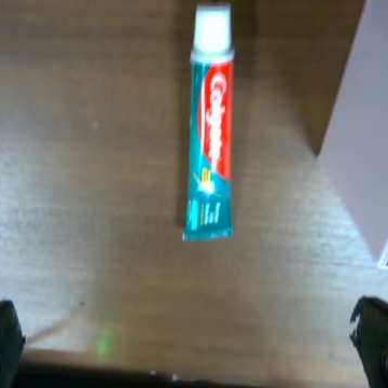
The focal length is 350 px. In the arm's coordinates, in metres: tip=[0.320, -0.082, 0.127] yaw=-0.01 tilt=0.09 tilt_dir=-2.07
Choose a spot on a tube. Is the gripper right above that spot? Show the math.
Tube: at (209, 135)
Going straight down, the gripper lands at: (200, 146)
Offset right in the image ≈ 0.005 m
Offset up in the image ≈ 0.008 m
Image right, in the arm's axes = (cos(yaw), sin(yaw)) = (cos(-0.01), sin(-0.01)) = (1.000, -0.010)
Image up, in the arm's axes = (-sin(yaw), cos(yaw)) = (0.010, 1.000)
Move = offset right * image right + offset up * image up = 0.005 * (1.000, -0.010) + 0.008 * (0.010, 1.000) = (0.005, 0.008) m
New position = tip + move = (0.320, -0.082) + (0.005, 0.008) = (0.325, -0.074) m
Distance to move = sqrt(0.005^2 + 0.008^2) = 0.009 m
Lined up (within 0.02 m)? 0.009 < 0.02, so yes
